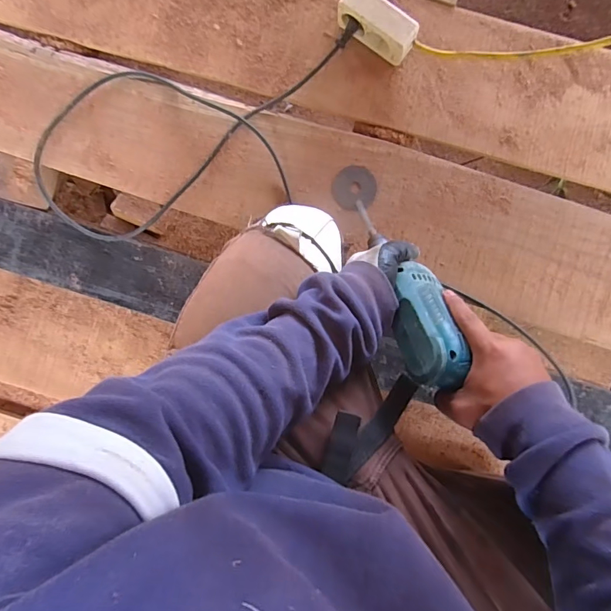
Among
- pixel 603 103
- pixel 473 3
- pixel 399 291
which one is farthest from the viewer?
pixel 473 3

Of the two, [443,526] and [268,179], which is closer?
[443,526]

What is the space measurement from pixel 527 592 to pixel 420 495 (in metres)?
0.106

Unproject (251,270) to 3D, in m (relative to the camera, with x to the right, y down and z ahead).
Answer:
(-0.057, -0.039, 0.459)

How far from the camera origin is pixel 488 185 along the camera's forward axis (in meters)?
0.612

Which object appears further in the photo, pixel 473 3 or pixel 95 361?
pixel 473 3

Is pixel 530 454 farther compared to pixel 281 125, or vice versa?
pixel 281 125

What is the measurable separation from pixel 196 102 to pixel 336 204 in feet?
0.825

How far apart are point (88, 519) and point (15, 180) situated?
0.629m

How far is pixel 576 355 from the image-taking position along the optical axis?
1.508 meters

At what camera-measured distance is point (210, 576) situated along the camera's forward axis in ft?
0.604

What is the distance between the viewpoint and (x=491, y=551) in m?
0.369

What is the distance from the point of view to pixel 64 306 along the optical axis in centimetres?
74.0

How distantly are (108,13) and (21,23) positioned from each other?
0.128 meters

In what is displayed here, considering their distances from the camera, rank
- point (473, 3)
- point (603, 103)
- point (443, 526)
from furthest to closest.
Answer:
point (473, 3) → point (603, 103) → point (443, 526)

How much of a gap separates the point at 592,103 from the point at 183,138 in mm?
599

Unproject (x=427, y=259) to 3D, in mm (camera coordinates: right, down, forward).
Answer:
(177, -68, 617)

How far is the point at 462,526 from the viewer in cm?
38.5

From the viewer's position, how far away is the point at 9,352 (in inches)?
29.27

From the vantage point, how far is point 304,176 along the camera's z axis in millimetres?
616

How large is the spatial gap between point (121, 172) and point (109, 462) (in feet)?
1.675

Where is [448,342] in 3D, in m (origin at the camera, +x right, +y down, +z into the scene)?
(0.131, 0.033, 0.392)

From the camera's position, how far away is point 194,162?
0.624 metres
